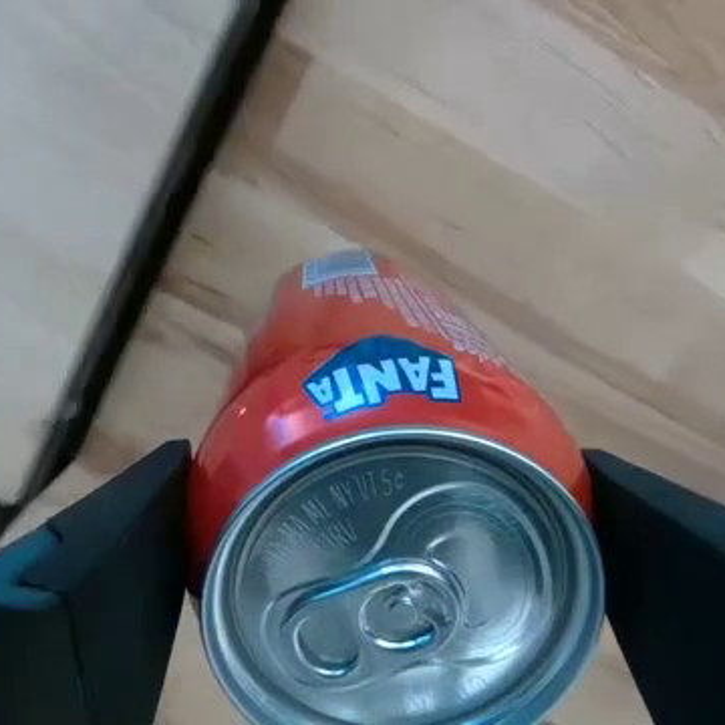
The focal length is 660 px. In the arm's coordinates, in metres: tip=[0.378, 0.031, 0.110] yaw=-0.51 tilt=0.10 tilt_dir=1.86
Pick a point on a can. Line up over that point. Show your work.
Can: pixel (395, 576)
Going straight down, the gripper lands at: (401, 477)
Gap right in the image: about -0.001 m
Gap up in the image: about -0.003 m
Image right, in the arm's axes = (cos(yaw), sin(yaw)) = (cos(-0.51), sin(-0.51)) = (0.873, -0.488)
Image up, in the arm's axes = (-sin(yaw), cos(yaw)) = (0.488, 0.873)
Move = gap right * image right + gap up * image up = -0.001 * (0.873, -0.488) + (-0.003) * (0.488, 0.873) = (-0.002, -0.002) m
Target = tip + move = (0.378, 0.031) + (-0.002, -0.002) = (0.376, 0.029) m
Length of the move = sqrt((-0.002)^2 + (-0.002)^2) = 0.003 m
Lined up to begin with (within 0.02 m)? 0.003 < 0.02, so yes
